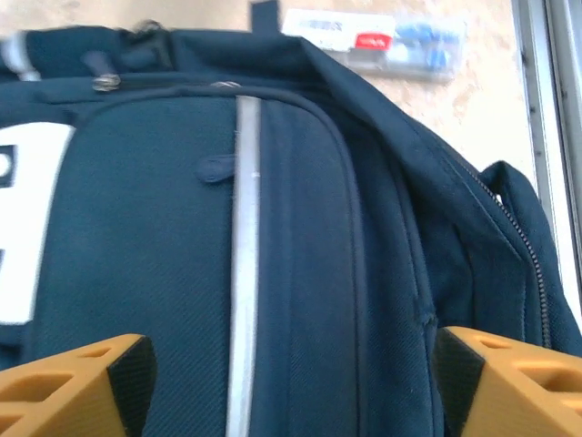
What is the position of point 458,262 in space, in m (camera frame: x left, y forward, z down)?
(-0.075, 0.155, 0.019)

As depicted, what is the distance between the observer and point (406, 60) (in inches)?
9.39

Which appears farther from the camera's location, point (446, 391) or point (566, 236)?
point (566, 236)

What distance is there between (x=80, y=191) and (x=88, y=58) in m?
0.099

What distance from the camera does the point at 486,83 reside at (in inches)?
9.35

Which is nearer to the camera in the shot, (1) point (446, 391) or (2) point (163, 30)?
(1) point (446, 391)

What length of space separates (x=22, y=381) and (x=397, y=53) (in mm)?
256

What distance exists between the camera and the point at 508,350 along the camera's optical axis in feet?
0.242

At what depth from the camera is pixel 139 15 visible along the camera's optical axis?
0.310m

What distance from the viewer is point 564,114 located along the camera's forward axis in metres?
0.227

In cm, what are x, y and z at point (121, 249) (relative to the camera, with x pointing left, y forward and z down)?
(8.1, 17.2, 1.5)

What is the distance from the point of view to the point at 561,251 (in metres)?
0.201

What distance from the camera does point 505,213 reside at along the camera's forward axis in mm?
130

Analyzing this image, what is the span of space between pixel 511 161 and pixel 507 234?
11.6 cm

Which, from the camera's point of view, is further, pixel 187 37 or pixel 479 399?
pixel 187 37

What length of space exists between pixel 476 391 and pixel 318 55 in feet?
0.508

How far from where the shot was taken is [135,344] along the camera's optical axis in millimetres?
85
